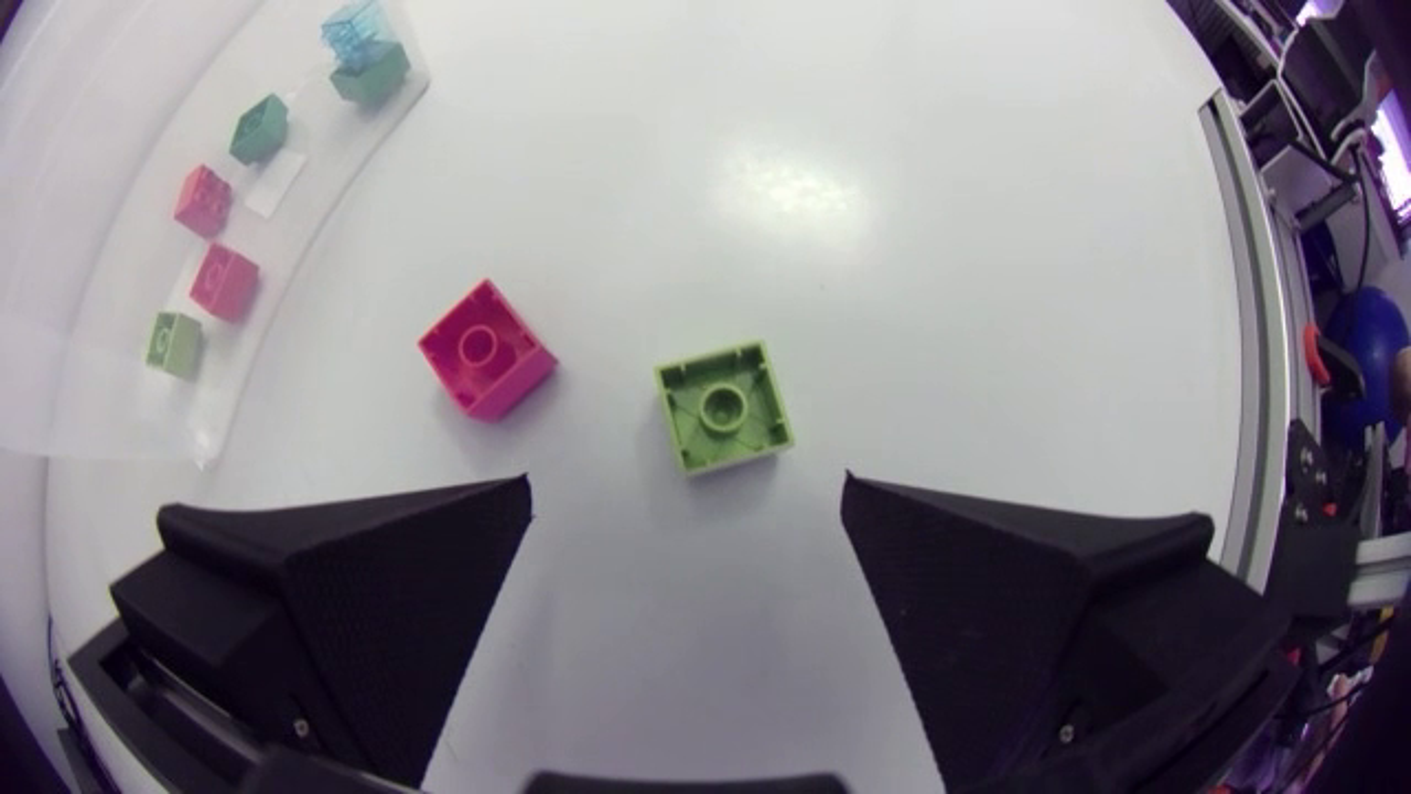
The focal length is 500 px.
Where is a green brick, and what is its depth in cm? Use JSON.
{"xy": [728, 420], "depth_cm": 14.1}
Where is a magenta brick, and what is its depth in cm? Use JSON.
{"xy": [492, 360], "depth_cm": 14.3}
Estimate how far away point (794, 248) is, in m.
0.17
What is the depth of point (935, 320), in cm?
16.2
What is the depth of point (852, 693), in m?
0.13
